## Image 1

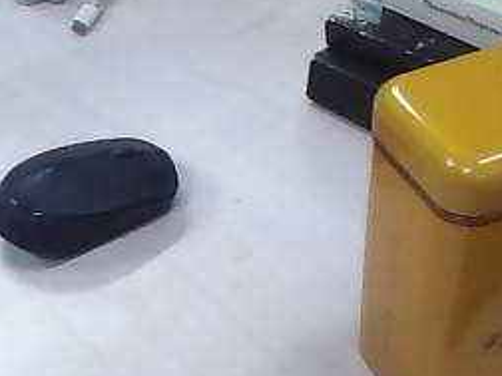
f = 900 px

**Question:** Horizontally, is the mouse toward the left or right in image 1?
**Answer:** Left.

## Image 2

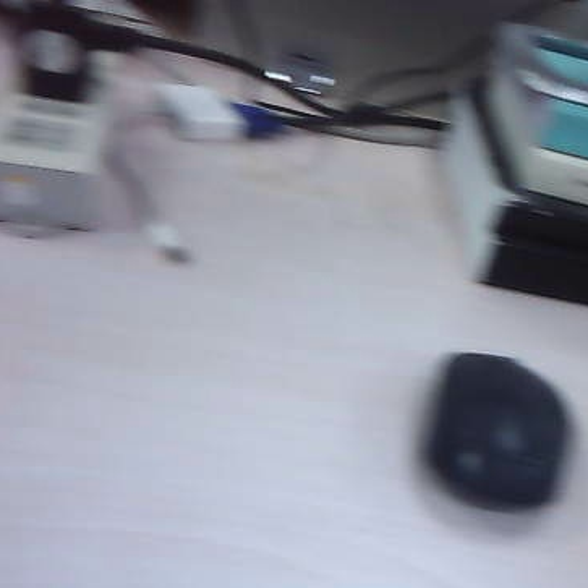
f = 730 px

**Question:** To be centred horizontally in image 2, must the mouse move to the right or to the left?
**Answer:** Left.

